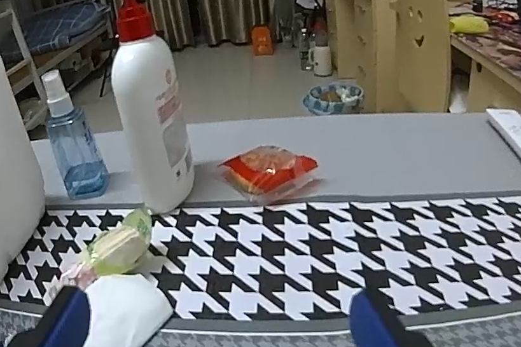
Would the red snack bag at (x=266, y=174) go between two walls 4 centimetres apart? no
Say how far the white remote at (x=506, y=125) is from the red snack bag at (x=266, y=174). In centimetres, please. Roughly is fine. 30 centimetres
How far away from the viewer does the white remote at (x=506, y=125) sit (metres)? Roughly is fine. 0.35 metres
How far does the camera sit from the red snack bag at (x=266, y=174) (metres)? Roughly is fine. 0.33 metres
